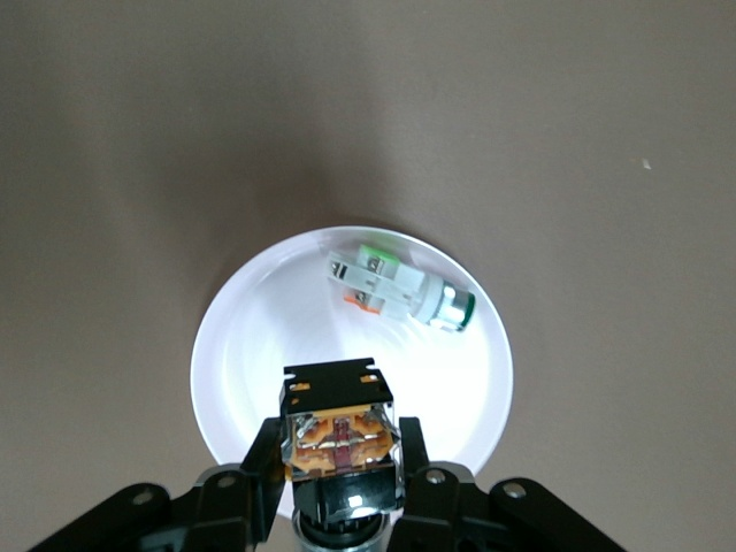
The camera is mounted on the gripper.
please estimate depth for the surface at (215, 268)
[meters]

Depth: 0.257 meters.

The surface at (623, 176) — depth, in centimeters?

The camera is 25.5 centimeters from the surface at (623, 176).

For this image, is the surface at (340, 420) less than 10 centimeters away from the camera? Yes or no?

No

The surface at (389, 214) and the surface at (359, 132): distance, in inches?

Roughly 1.9 inches.

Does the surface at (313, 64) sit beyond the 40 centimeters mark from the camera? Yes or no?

No

